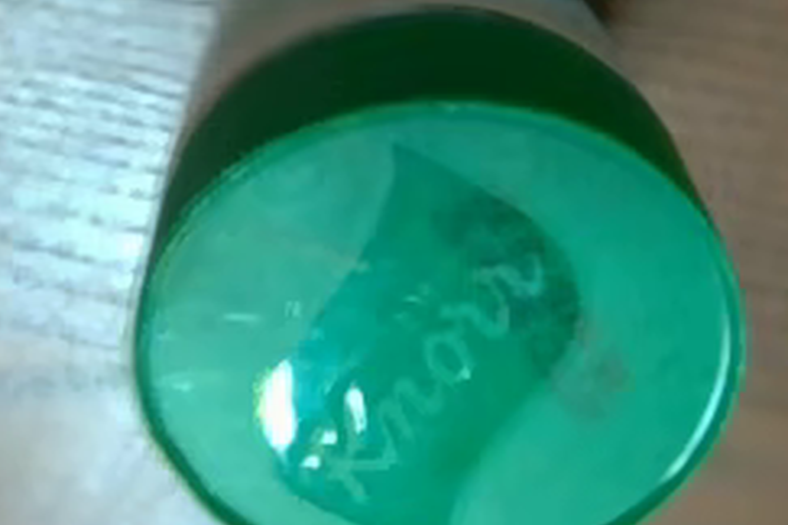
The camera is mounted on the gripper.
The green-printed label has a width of 21 mm.
